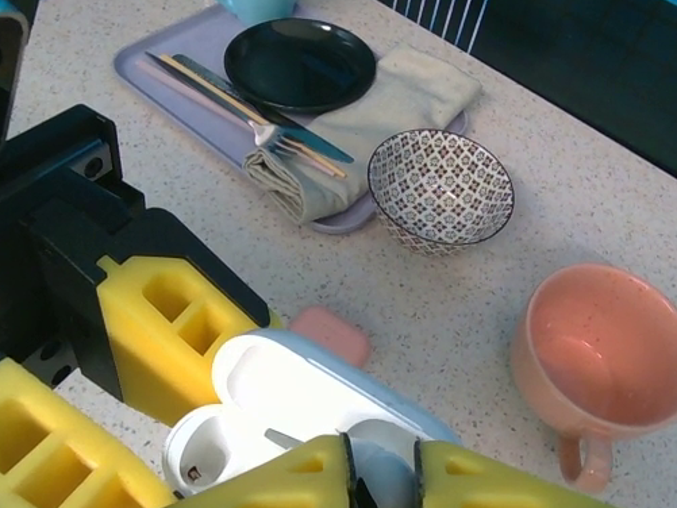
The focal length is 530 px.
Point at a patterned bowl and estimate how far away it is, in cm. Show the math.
Pixel: (441, 189)
Opposite edges: (378, 204), (505, 170)
Size in the image = sqrt((505 - 378)^2 + (204 - 170)^2) = 131 px
Physical size ≈ 10.8 cm
Depth = focal length * physical size / size in the image = 530 * 10.8 / 131 = 43.7 cm
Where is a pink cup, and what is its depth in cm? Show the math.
Pixel: (608, 354)
Opposite edges: (539, 417), (665, 298)
Size in the image = sqrt((665 - 539)^2 + (417 - 298)^2) = 173 px
Physical size ≈ 12.2 cm
Depth = focal length * physical size / size in the image = 530 * 12.2 / 173 = 37.4 cm
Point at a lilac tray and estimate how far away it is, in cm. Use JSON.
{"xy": [147, 69], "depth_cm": 51.5}
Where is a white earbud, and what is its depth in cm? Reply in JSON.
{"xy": [388, 499], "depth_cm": 8.2}
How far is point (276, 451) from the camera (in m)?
0.112
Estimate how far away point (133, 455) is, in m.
0.102
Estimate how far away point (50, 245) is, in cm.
11.2
